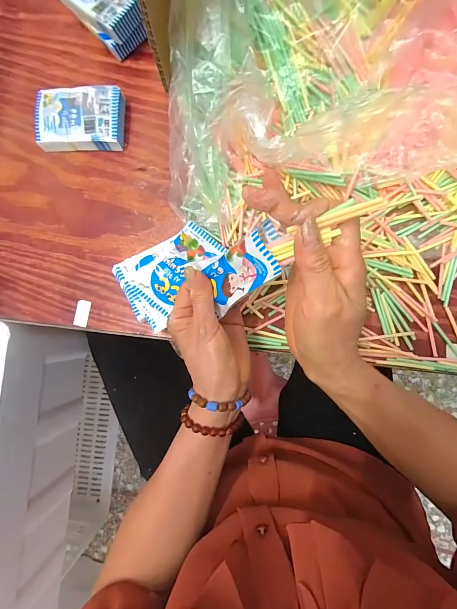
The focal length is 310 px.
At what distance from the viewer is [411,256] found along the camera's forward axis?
1.157ft

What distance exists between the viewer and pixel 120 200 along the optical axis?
39.5 cm

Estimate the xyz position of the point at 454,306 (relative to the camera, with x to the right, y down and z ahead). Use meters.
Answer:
(0.257, 0.002, 0.355)

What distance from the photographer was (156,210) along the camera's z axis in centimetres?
39.1

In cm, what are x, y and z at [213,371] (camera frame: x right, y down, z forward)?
(-1.3, 5.8, 27.4)

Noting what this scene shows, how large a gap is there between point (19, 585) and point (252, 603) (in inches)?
17.13

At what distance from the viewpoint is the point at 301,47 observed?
31.9 centimetres

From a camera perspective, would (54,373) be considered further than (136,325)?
Yes

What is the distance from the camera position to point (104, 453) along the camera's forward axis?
99.8cm

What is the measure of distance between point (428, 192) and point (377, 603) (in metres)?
0.368

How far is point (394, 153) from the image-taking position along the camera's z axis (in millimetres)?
323

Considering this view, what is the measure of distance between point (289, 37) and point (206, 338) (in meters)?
0.317

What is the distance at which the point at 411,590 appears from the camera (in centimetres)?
19.5

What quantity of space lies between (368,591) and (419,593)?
31 mm

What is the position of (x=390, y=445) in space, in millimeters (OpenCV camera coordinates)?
(140, 121, 269)

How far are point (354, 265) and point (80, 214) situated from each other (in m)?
0.345

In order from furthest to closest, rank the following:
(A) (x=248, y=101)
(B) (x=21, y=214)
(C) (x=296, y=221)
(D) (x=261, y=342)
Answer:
(B) (x=21, y=214) > (D) (x=261, y=342) > (A) (x=248, y=101) > (C) (x=296, y=221)

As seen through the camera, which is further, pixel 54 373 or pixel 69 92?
pixel 54 373

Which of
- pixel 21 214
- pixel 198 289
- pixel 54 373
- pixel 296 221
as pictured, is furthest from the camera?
pixel 54 373

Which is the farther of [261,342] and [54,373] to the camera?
[54,373]

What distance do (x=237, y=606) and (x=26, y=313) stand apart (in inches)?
14.63

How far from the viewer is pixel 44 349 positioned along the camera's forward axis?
47.5cm

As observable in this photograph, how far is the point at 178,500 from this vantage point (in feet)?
0.923
